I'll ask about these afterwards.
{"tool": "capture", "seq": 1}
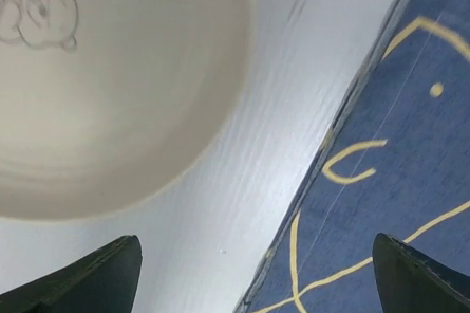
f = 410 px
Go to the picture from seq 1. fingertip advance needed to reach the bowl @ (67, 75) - 9 cm
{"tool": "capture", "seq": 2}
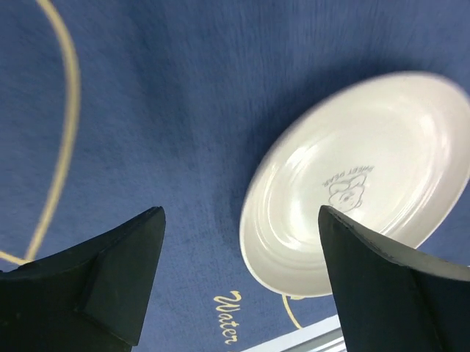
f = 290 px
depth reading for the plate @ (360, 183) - 23 cm
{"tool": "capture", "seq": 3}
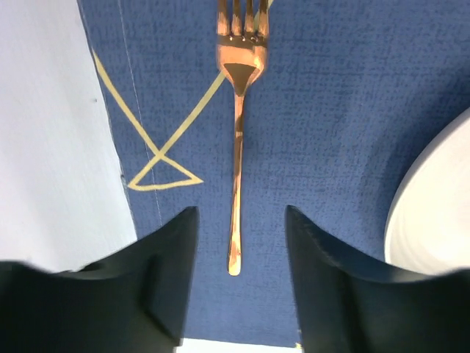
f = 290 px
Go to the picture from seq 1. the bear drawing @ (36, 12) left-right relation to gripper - left
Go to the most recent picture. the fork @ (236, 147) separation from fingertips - 4 cm
